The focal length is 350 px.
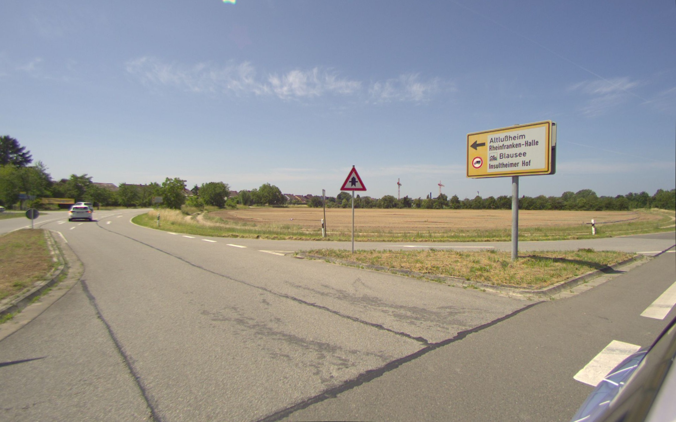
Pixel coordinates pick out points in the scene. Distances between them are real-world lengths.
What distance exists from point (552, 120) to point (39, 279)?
11.7 m

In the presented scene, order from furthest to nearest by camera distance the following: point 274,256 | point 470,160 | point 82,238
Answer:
1. point 82,238
2. point 274,256
3. point 470,160

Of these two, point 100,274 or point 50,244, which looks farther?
point 50,244

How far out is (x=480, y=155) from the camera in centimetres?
992

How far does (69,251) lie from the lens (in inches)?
471

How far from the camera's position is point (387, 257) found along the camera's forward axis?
32.5 ft

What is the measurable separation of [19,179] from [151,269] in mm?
78375

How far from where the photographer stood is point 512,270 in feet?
26.1

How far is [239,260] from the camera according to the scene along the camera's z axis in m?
10.3

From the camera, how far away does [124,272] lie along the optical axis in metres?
8.27

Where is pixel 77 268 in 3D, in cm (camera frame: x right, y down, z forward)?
(-636, 148, 869)

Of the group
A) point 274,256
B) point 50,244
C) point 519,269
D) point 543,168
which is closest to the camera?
point 519,269

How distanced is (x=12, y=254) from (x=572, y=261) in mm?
15453

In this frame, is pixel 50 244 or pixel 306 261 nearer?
pixel 306 261

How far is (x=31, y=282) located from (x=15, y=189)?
80235 millimetres

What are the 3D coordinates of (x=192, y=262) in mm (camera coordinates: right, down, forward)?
(-4020, 1513, 9928)

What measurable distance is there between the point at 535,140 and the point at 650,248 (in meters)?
9.52

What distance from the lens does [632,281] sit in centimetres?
723

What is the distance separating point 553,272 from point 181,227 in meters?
25.3

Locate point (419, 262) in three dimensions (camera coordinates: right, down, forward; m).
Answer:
(2.24, 1.38, 9.07)

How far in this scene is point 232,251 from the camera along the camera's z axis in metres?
12.5

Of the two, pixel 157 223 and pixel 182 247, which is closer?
pixel 182 247

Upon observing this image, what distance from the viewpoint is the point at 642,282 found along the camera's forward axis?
23.3 feet
